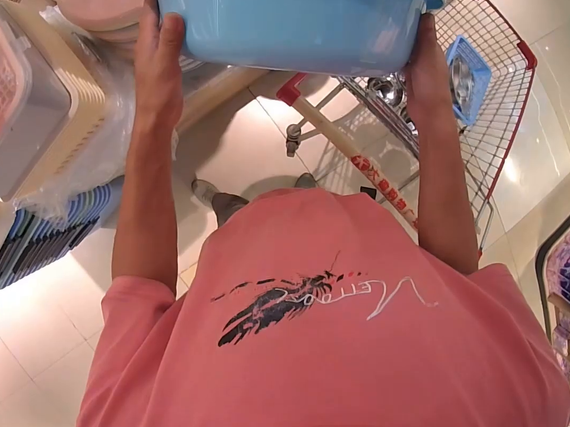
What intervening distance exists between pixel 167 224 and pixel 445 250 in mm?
342

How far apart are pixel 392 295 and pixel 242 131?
4.245ft

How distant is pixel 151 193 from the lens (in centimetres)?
32.7

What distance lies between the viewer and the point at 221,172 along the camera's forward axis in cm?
145.8

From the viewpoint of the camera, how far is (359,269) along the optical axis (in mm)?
303

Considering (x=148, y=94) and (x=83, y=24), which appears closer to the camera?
(x=148, y=94)

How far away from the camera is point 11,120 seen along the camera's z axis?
330 mm

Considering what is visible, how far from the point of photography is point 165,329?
11.03 inches

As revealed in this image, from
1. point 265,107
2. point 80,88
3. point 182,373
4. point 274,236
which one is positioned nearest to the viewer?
point 182,373

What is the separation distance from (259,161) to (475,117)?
932 mm

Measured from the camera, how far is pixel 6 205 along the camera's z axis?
0.51 m

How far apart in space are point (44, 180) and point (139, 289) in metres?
0.49

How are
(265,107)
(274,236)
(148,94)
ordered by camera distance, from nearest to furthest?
(148,94) → (274,236) → (265,107)

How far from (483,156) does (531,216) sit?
1.18 meters

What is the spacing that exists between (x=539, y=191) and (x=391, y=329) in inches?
77.10

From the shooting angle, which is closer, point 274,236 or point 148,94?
point 148,94

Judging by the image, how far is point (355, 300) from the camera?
27.0cm

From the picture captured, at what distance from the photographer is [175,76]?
0.27 meters

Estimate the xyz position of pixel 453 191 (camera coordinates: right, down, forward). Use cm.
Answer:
(20.5, -3.1, 35.8)

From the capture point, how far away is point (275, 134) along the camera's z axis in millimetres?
1455

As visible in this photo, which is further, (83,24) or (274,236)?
(83,24)

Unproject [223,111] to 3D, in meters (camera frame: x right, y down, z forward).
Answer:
(-0.266, -0.466, 1.403)

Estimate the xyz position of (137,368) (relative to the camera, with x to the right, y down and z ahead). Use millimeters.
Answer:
(-122, 129, 230)
